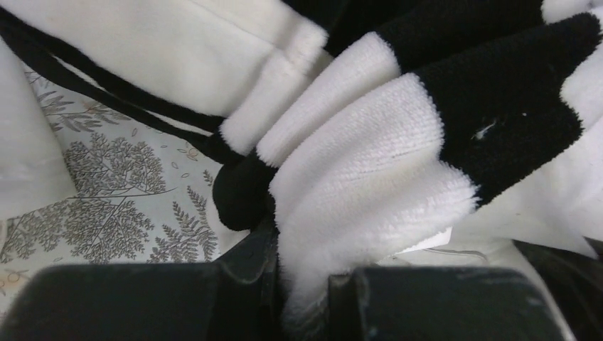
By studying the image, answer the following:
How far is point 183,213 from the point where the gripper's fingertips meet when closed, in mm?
155

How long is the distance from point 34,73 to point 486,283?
314mm

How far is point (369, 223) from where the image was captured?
7.6 centimetres

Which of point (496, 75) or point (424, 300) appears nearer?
point (424, 300)

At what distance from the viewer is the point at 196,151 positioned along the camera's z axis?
270 millimetres

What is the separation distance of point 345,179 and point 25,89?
266 mm

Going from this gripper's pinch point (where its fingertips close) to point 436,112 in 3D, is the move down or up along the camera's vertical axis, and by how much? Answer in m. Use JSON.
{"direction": "up", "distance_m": 0.034}

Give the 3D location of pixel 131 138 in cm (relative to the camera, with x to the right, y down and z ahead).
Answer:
(-14.3, -3.0, 25.3)

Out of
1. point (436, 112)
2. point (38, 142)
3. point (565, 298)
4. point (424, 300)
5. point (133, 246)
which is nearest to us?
point (424, 300)

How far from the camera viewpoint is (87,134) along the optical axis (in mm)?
242

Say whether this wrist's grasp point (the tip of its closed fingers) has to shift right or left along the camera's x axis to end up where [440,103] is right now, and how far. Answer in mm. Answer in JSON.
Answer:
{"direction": "right", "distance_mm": 37}

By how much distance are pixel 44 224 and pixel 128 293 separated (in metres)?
0.268

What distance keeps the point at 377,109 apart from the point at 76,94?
26.1 centimetres

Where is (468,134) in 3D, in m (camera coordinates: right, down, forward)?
(0.042, -0.010, 0.077)

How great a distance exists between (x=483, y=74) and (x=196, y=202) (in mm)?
243

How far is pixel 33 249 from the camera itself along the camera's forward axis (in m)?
0.227

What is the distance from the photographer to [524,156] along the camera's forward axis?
76 millimetres

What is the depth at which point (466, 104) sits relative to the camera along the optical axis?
76 millimetres

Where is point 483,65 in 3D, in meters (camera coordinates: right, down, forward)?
(0.046, -0.028, 0.077)

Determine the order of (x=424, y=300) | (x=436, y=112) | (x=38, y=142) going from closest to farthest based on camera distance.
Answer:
(x=424, y=300), (x=436, y=112), (x=38, y=142)

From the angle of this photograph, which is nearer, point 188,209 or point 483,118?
point 483,118

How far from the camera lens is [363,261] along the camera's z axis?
7.6cm

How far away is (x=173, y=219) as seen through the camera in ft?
0.860

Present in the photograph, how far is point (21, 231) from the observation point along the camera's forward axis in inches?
8.88

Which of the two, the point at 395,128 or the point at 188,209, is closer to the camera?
the point at 395,128

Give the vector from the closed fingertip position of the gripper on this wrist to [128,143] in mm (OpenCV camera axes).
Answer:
(-143, -44, 103)

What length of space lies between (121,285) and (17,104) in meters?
0.265
